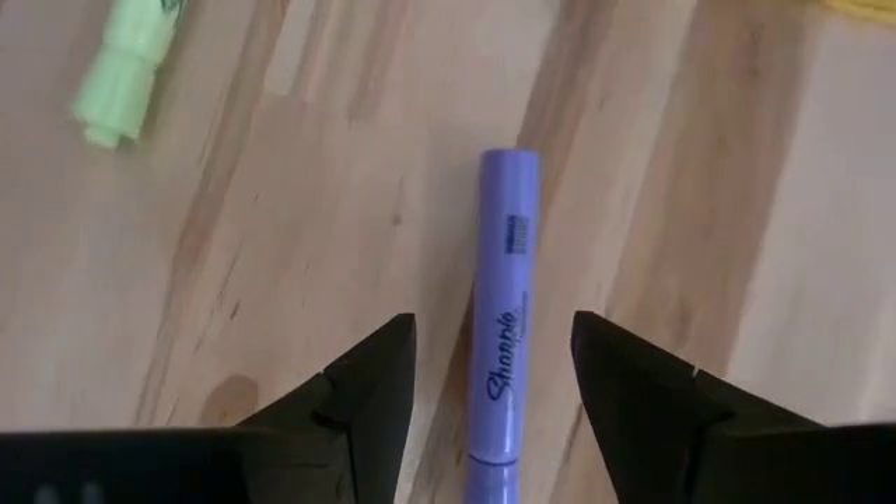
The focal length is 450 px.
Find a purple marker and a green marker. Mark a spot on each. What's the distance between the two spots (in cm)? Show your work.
Purple marker: at (508, 179), depth ≈ 13.5 cm
Green marker: at (116, 86), depth ≈ 14.0 cm
Offset in the image plane ≈ 12.5 cm
Depth offset = 14.0 - 13.5 = 0.5 cm
Total distance = √(offset in the image plane² + depth offset²) = √(12.5² + 0.5²) = 12.5 cm
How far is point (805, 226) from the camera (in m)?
0.15
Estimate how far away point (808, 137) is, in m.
0.15
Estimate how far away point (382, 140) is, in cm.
15.3
